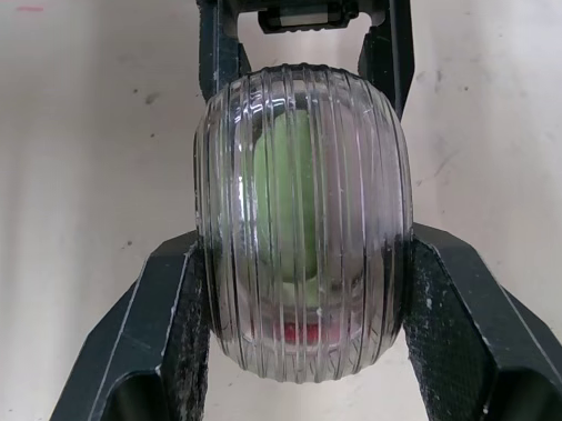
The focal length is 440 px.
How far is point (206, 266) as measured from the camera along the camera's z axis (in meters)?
0.088

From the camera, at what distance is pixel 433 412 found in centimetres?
7.9

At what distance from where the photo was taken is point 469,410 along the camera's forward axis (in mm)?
66

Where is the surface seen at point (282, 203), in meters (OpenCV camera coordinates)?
(0.000, -0.001, 0.081)

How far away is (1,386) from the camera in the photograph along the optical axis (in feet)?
0.603

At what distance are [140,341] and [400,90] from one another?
4.31 inches

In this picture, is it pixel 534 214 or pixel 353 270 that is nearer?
pixel 353 270

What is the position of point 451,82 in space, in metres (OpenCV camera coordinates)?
(0.086, -0.065, 0.222)

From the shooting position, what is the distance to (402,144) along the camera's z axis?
0.304 feet

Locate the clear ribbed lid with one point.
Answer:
[301,224]

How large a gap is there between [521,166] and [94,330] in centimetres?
20.7

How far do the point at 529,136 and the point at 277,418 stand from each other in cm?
17.6

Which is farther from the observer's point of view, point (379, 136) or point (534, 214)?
point (534, 214)

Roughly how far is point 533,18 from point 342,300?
0.747ft

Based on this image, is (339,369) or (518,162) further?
(518,162)

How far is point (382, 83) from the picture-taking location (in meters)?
0.139

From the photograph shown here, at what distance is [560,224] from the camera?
7.87 inches

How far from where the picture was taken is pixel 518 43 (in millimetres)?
229
